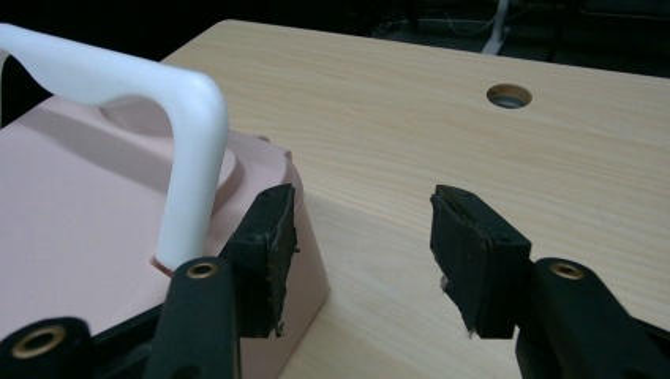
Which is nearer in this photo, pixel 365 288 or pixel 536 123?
pixel 365 288

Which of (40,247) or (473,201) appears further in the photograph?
(40,247)

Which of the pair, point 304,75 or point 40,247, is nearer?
point 40,247

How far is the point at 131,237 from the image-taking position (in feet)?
0.510

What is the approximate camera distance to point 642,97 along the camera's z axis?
1.236 feet

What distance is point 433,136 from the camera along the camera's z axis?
0.380 meters

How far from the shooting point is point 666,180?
30.3 cm

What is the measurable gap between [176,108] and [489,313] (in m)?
0.118

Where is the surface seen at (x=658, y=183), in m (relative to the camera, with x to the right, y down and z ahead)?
(0.287, -0.004, 0.302)

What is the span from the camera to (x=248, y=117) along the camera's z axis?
44.9cm

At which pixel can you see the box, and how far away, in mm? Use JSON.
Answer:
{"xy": [87, 220], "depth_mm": 164}

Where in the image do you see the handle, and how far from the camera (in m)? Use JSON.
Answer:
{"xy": [190, 142], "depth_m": 0.124}

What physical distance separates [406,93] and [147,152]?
13.02 inches

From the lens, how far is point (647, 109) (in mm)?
363

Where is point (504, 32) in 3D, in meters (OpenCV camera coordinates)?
(0.792, -0.729, 1.586)

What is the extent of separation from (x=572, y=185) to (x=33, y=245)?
1.285 feet

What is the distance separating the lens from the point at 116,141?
198 mm

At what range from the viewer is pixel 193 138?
12.3 cm

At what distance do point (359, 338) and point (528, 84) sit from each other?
0.362 m
